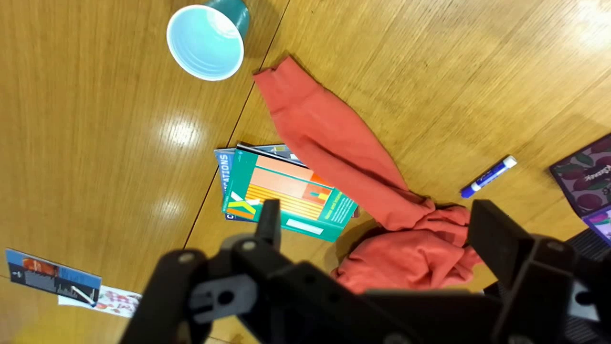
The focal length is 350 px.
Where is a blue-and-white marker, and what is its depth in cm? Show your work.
Pixel: (489, 177)
Edge pixels: (461, 195), (514, 158)
Size in the image = √((514 - 461)² + (195 - 158)²) = 65 px
True size ≈ 12.2 cm
Depth = focal length × true size / size in the image = 350 × 12.2 / 65 = 65.7 cm
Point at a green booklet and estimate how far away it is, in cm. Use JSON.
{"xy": [287, 196], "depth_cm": 75.1}
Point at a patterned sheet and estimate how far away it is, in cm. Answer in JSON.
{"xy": [117, 302], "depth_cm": 118.0}
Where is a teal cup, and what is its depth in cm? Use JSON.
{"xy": [208, 42], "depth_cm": 47.8}
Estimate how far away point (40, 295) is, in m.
1.196
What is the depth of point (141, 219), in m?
0.866
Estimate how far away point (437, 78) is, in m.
0.566
